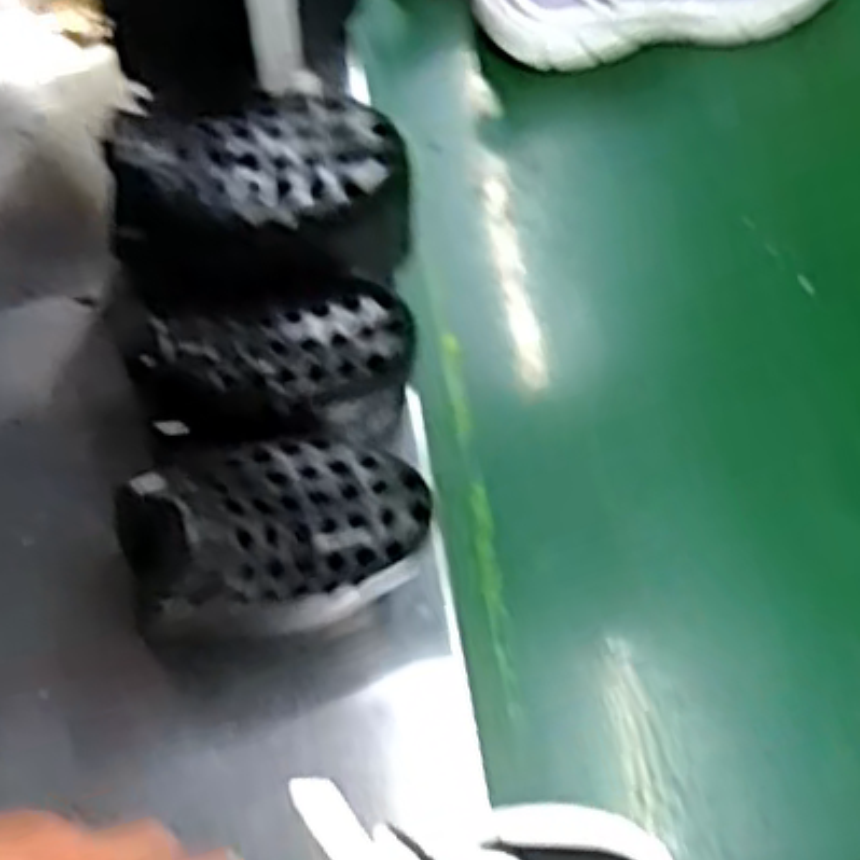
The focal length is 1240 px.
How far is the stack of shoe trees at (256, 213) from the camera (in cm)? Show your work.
Opposite edges: (112, 213), (410, 181)
Physical span ~ 14.6 cm
Span in the image = sqrt((410 - 112)**2 + (213 - 181)**2) = 300 px
Depth = focal length * physical span / span in the image = 1240 * 14.6 / 300 = 60.3 cm
